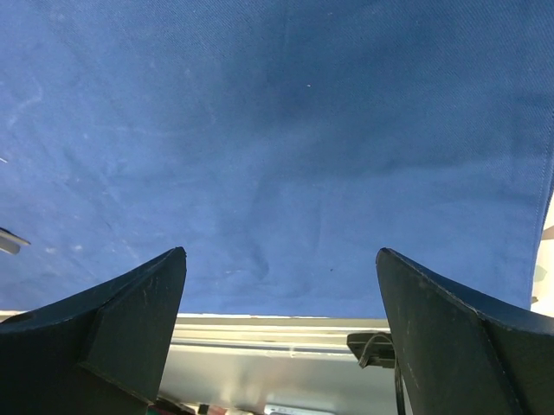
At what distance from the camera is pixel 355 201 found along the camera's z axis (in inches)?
7.41

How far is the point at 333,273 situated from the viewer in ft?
0.84

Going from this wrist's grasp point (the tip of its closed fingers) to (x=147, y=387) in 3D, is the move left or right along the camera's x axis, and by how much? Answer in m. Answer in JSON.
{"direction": "left", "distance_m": 0.042}

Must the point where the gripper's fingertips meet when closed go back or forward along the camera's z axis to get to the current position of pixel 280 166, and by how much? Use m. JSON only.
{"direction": "forward", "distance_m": 0.024}

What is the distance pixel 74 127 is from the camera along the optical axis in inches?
6.89

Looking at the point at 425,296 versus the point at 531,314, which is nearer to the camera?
the point at 531,314

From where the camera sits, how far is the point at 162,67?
0.462 feet

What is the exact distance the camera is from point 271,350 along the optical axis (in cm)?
43.3

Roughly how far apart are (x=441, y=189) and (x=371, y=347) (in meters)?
0.23

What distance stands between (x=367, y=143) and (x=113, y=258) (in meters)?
0.26

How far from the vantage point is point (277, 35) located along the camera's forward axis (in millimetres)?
123

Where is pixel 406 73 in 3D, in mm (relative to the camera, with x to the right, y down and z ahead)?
(46, -52, 126)

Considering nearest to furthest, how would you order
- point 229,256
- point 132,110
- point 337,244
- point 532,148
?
point 532,148, point 132,110, point 337,244, point 229,256

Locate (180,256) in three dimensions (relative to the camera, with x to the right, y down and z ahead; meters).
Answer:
(-0.043, 0.018, 0.142)

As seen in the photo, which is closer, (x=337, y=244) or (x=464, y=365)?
(x=464, y=365)

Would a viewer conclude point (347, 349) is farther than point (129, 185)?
Yes

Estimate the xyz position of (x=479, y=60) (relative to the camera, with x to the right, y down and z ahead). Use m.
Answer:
(0.069, -0.054, 0.118)

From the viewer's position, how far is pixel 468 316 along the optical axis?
7.5cm

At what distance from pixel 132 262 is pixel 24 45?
0.650ft

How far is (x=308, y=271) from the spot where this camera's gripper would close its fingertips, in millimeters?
114

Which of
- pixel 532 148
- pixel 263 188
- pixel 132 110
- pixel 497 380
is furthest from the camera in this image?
pixel 263 188

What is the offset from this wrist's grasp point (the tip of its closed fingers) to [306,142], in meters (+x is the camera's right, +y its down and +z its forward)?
(0.012, -0.051, 0.009)

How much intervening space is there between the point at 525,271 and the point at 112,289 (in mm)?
220

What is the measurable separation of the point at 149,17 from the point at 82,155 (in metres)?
0.10

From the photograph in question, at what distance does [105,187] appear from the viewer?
0.697 feet

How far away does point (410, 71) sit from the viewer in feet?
0.41

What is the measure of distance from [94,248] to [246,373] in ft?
1.21
